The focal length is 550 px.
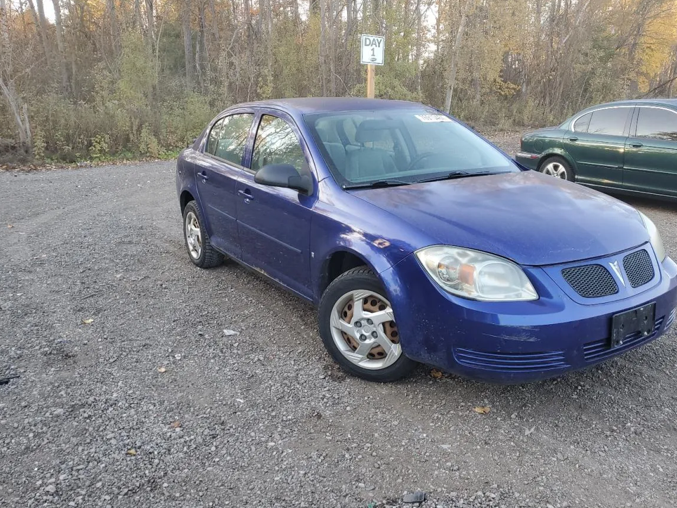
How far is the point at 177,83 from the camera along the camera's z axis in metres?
18.3

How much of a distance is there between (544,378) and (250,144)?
9.31 ft

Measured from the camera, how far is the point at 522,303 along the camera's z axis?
2.69 m

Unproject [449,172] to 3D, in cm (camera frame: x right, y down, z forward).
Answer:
(77, -57, 380)

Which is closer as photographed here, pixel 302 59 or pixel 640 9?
pixel 302 59

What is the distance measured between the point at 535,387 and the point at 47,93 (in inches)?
595

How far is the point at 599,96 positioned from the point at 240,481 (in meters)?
27.5

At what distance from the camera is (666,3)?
89.6 ft

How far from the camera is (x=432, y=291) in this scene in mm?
2786

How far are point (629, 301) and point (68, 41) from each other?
72.2 feet

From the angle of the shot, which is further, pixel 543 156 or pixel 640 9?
pixel 640 9

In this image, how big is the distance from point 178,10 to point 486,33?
1393 cm

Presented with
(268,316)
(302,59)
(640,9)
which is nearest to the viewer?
(268,316)

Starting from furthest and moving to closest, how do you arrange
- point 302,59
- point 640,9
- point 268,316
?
1. point 640,9
2. point 302,59
3. point 268,316

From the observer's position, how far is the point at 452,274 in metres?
2.78

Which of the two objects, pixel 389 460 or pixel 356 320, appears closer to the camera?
pixel 389 460

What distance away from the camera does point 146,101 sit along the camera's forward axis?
15438 mm

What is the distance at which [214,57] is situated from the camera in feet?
68.0

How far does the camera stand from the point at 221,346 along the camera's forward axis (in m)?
3.86

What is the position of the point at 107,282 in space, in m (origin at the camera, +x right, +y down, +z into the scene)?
(-2.14, 0.26, 5.16)

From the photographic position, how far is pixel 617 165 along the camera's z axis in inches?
303

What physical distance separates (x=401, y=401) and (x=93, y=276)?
3543mm

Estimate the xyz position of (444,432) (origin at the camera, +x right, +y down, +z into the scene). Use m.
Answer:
(0.55, 0.92, 2.86)
